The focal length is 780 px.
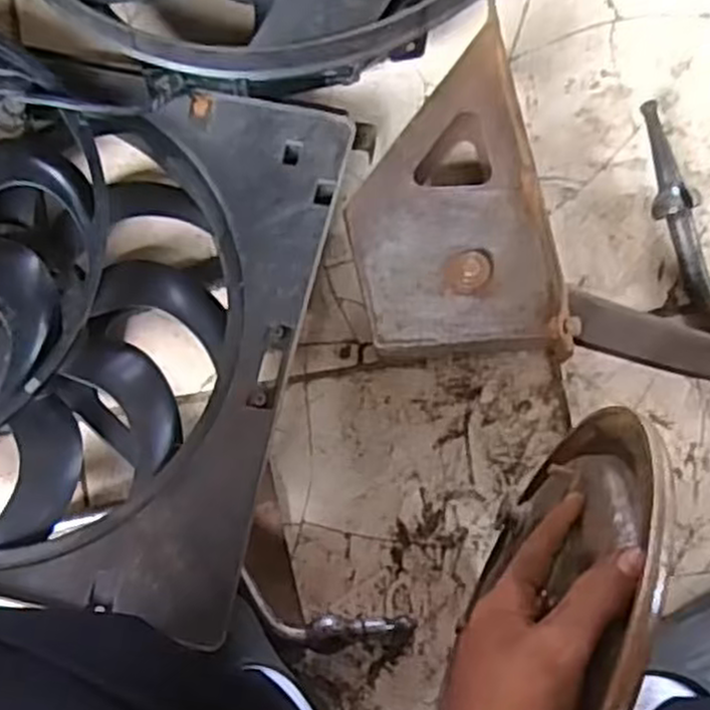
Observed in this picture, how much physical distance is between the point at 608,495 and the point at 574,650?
4.47 inches

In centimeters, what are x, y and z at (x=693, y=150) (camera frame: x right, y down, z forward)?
(25.3, -14.9, 69.8)

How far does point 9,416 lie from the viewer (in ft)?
1.713

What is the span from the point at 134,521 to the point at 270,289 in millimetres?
200

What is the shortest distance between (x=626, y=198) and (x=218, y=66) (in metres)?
0.334

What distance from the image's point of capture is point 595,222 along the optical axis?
27.10 inches

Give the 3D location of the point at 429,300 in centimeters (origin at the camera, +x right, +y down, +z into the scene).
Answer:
(5.0, -3.4, 61.1)

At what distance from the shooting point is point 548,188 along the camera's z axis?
0.690 metres

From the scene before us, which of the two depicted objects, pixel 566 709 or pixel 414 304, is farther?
pixel 414 304

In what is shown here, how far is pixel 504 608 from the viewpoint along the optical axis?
0.384 m

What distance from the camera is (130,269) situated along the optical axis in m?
0.626

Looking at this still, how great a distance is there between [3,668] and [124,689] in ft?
0.290

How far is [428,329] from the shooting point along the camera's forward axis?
1.991ft

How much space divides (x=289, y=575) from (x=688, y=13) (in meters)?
0.538

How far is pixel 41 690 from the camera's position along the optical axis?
324mm

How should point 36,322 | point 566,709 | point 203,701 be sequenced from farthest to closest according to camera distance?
1. point 36,322
2. point 203,701
3. point 566,709

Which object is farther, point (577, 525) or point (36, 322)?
point (36, 322)

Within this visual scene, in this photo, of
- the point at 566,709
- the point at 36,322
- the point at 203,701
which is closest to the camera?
the point at 566,709

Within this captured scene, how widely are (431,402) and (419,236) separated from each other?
0.134 m

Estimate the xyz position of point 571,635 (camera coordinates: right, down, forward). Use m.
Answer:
(0.092, 0.123, 0.342)

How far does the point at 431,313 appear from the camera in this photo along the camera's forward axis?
1.998ft

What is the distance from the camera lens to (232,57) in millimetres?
590
